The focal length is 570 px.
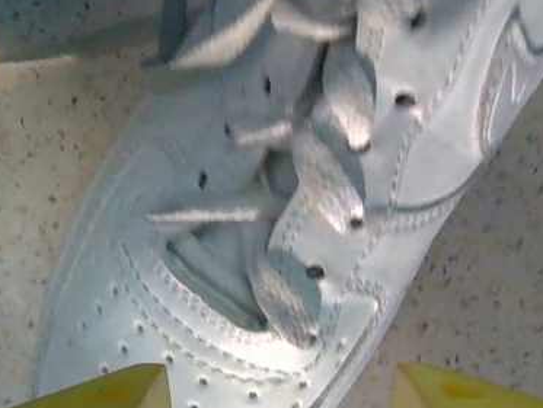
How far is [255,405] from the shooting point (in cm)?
12.8

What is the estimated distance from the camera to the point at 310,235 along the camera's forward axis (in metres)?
0.112

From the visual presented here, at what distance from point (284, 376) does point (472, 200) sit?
94 mm

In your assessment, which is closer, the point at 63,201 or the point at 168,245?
the point at 168,245

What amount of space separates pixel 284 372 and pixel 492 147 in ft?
0.220

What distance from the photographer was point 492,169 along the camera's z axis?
18.4 centimetres

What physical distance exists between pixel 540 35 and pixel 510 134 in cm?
8.0

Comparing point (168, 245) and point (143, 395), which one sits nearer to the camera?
point (143, 395)

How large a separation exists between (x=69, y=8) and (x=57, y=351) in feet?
0.415

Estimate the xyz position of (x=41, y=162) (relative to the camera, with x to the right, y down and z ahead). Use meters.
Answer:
(-0.082, -0.015, 0.202)

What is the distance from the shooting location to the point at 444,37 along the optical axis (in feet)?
0.324

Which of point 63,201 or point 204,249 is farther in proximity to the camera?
point 63,201

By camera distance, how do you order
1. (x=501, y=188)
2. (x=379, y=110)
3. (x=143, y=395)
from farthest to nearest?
(x=501, y=188) → (x=379, y=110) → (x=143, y=395)

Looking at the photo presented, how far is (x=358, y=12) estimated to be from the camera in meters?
0.096

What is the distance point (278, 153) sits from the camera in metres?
0.115

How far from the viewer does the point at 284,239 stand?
11.2 cm

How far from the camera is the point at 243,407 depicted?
128mm

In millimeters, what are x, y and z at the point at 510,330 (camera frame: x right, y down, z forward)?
(75, 40, 180)

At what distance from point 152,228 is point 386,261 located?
5.2cm

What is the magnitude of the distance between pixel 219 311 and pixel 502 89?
0.072 metres

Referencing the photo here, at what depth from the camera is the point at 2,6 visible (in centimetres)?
20.9

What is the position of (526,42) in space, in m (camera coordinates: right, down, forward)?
(0.049, -0.031, 0.107)

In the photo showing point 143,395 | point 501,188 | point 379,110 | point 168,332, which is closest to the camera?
point 143,395
